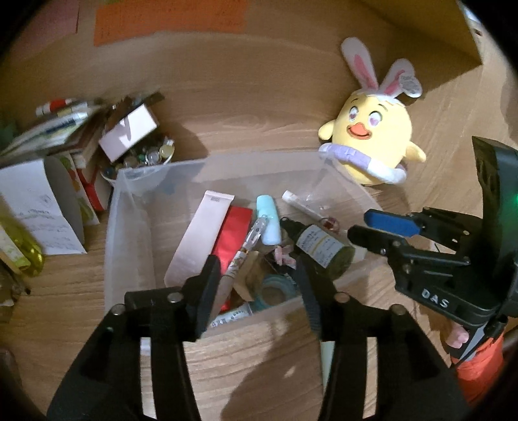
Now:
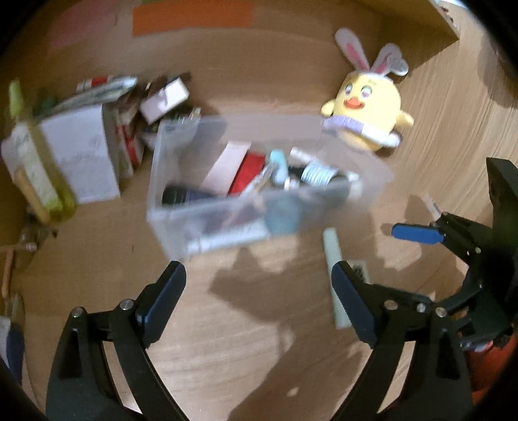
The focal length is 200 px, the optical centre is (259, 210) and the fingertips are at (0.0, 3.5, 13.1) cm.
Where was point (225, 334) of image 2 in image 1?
out of view
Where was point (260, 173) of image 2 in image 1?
[245, 239]
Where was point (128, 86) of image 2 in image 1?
[81, 121]
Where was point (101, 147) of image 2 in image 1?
[53, 206]
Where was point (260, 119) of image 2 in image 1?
[246, 158]
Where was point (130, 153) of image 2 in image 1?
[92, 200]
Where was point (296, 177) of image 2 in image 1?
[290, 240]
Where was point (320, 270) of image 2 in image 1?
[313, 354]
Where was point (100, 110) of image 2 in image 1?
[42, 164]
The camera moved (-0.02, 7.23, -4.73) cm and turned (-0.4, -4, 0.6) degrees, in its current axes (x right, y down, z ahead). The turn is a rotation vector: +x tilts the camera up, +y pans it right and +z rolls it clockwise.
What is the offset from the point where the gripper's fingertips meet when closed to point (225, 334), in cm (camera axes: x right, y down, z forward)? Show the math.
Match in image 1: out of view, so can't triangulate
Estimated depth ≈ 14.2 cm
Right of the camera ≈ -2.8 cm
Down from the camera ≈ 10.3 cm
Offset = (right, down, depth) − fingertips = (-2.8, 10.3, 14.2) − (0.0, 3.5, 13.1) = (-2.8, 6.8, 1.1) cm
Between the fingers? no
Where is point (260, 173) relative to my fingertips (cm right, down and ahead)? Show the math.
Match in image 1: (245, 239)
Lens distortion: small
With the camera's turn undone = (245, 239) rotated by (0.4, 4, -0.6) degrees = (259, 238)
Shift in y = 238 − 173 = 65 px
Pixels from centre = 238 − 210 = 28 px
Depth = (focal length × move down − pixels from centre × move ahead) / shift = (200 × 7.23 − 28 × (-4.73)) / 65 = (1446 − (-132.44)) / 65 = 1578.44 / 65 = 24.3 cm
Right of the camera = (x − centre x) × depth / focal length = (260 − 259) × 24.3 / 200 = 0.1 cm
Down from the camera = (y − centre y) × depth / focal length = (173 − 210) × 24.3 / 200 = -4.5 cm
Offset = (right, down, depth) − fingertips = (0.1, -4.5, 24.3) − (0.0, 3.5, 13.1) = (0.1, -8.0, 11.2) cm
Between the fingers? no
